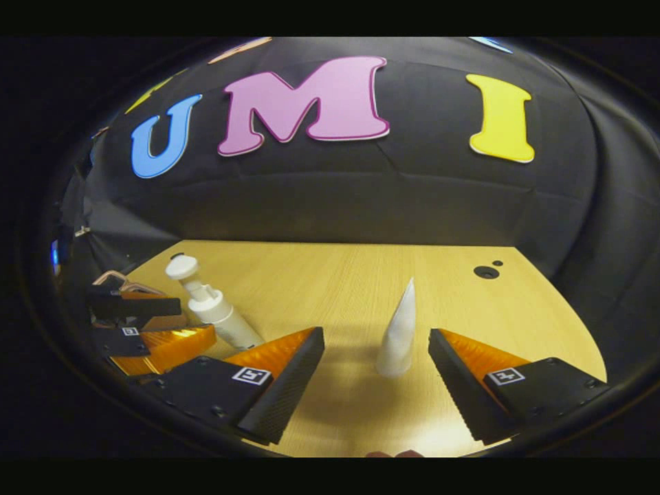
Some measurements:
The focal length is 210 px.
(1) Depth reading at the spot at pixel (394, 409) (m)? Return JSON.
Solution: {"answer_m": 0.132}
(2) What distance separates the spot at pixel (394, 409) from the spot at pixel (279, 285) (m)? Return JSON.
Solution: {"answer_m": 0.296}
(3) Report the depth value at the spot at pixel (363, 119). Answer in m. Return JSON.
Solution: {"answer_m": 0.317}
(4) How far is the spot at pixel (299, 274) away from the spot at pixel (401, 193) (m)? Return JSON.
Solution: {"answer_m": 0.281}
